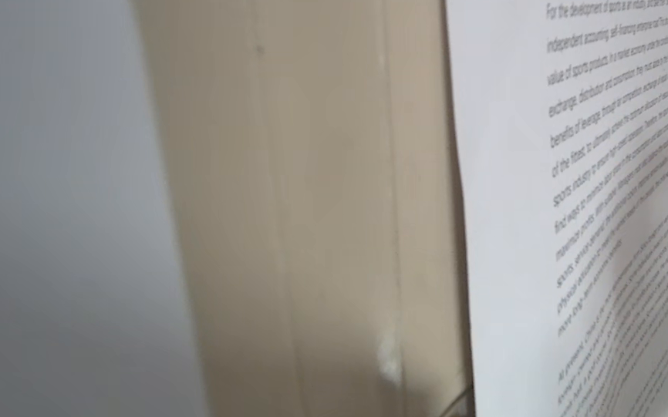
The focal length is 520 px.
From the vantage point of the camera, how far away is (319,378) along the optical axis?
0.079 metres

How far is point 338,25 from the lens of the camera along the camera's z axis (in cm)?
7.2

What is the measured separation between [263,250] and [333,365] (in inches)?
0.85

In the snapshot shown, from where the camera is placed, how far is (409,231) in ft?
0.287

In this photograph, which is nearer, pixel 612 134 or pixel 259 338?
pixel 259 338

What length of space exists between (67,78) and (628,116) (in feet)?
0.503

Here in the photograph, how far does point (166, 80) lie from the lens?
0.194 feet

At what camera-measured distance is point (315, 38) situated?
0.070 meters

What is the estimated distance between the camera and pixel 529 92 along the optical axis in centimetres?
10.4

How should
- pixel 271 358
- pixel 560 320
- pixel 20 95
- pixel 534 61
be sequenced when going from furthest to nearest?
pixel 560 320
pixel 534 61
pixel 271 358
pixel 20 95

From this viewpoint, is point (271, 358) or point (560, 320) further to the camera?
point (560, 320)

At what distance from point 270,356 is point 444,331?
0.038 metres

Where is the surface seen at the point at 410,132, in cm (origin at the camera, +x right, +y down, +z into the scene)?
(1.3, -1.1, 8.4)

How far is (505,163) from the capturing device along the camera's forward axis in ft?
0.333

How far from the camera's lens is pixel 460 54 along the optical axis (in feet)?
0.288

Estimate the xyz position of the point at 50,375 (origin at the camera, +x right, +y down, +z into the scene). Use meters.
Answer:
(-0.025, 0.014, 0.056)

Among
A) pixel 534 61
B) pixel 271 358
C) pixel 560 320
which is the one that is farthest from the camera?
pixel 560 320

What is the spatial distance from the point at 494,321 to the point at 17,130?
0.086 meters

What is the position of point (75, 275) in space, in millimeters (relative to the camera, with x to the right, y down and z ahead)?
(-23, 6, 57)

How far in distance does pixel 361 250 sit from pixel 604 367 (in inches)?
4.75

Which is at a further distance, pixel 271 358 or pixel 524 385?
pixel 524 385

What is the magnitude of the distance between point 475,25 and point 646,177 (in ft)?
0.406

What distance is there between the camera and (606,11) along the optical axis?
129 millimetres
